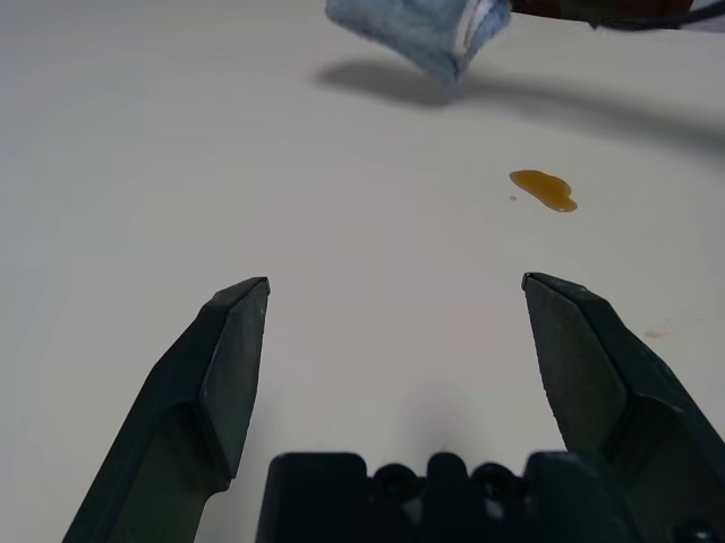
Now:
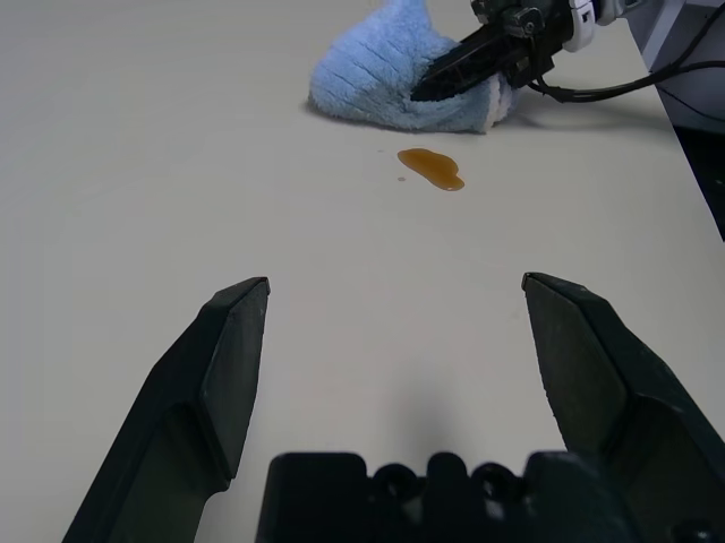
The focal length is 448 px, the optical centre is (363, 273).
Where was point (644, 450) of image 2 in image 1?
on the gripper
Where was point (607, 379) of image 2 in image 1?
on the gripper
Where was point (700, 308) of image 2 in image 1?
out of view
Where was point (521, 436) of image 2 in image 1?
hidden
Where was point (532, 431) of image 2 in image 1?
hidden
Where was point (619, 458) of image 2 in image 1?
on the gripper
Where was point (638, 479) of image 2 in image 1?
on the gripper
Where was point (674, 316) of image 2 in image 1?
out of view
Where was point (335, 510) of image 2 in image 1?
on the gripper
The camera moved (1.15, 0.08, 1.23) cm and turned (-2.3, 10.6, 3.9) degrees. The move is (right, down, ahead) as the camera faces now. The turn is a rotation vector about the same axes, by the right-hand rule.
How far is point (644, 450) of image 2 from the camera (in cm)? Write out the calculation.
In image 1: it moves with the camera, so can't triangulate
Depth ≈ 7.6 cm
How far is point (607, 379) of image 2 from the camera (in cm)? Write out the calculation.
In image 1: it moves with the camera, so can't triangulate
Depth ≈ 8.2 cm
